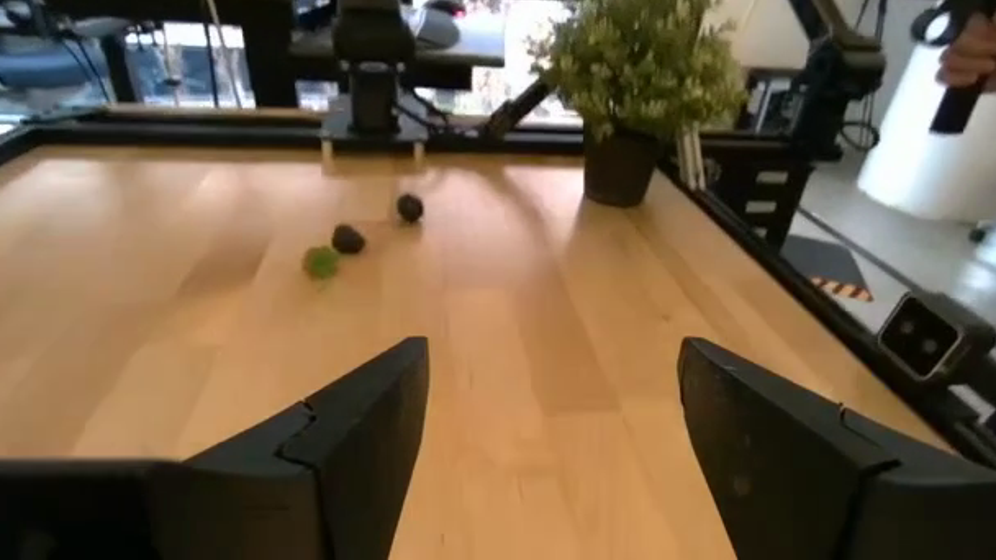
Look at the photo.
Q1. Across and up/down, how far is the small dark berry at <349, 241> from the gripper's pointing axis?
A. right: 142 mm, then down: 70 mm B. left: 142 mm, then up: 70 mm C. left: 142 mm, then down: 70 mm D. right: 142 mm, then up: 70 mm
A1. C

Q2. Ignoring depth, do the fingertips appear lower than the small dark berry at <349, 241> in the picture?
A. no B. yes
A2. B

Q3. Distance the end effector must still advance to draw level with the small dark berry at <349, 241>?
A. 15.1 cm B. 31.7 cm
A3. B

